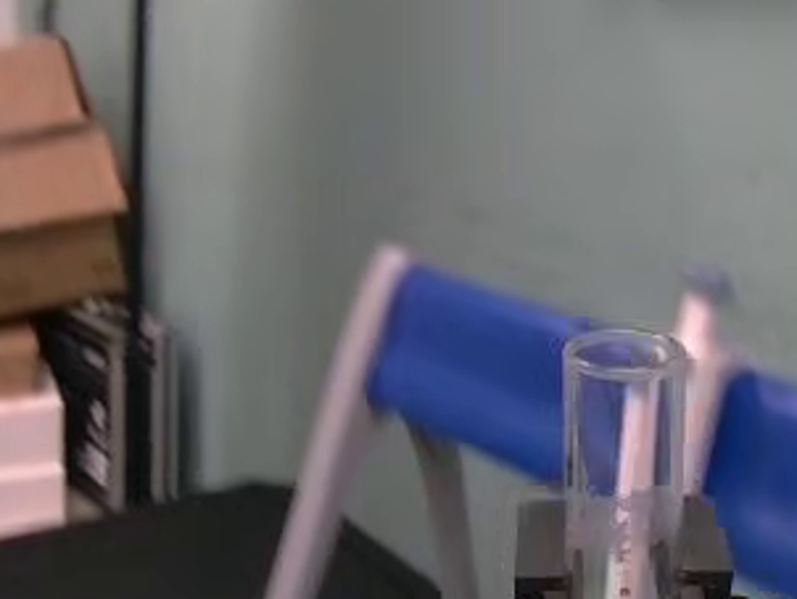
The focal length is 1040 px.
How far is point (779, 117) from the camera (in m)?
0.840
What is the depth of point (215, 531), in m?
0.799
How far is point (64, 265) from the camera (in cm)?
181.1
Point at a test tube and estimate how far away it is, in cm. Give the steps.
Position in the image: (618, 595)
Edge pixels: (566, 536), (676, 536)
Span in the image = 676 − 566 = 110 px
True span ≈ 1.6 cm
Depth = focal length × true span / span in the image = 1040 × 1.6 / 110 = 15.1 cm
